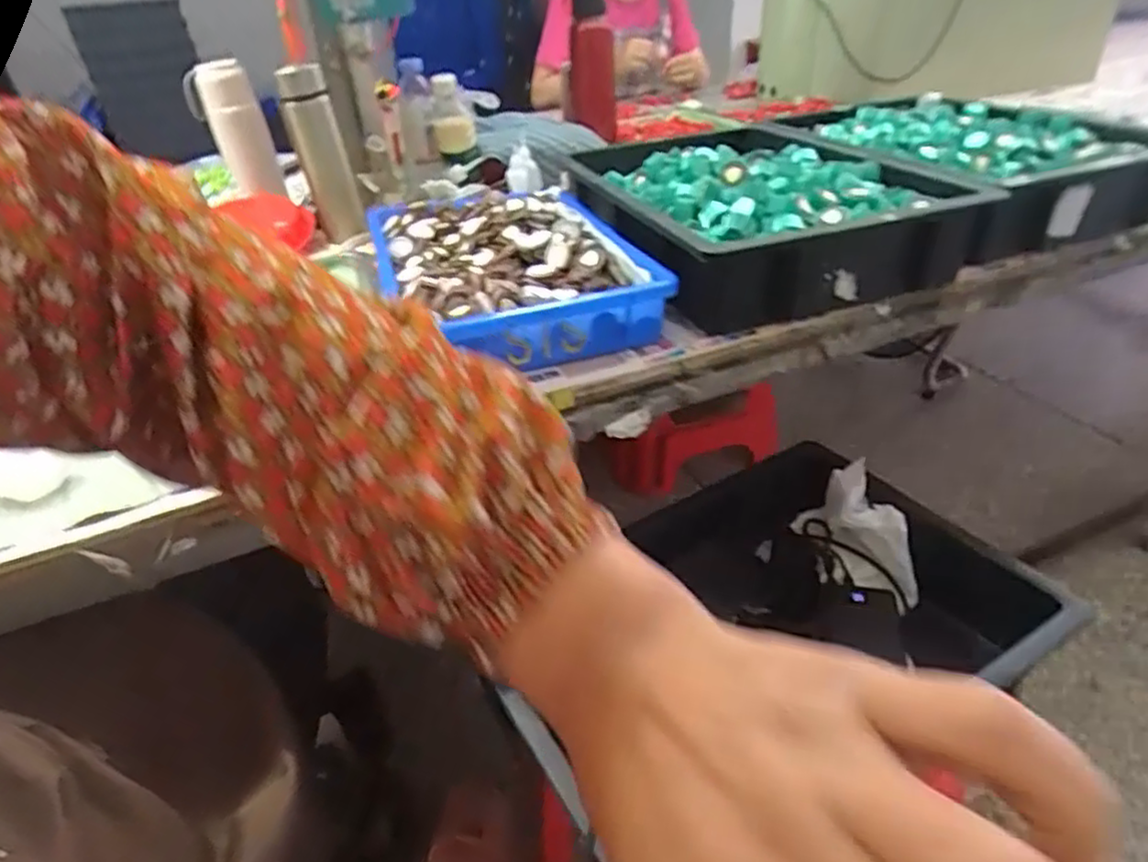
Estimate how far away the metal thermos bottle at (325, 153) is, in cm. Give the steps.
Edges: (291, 65), (346, 240)
True size ≈ 23.1 cm
Size in the image = √((346 − 291)² + (240 − 65)²) = 183 px
Focal length ≈ 700 px
Depth = focal length × true size / size in the image = 700 × 23.1 / 183 = 88.4 cm
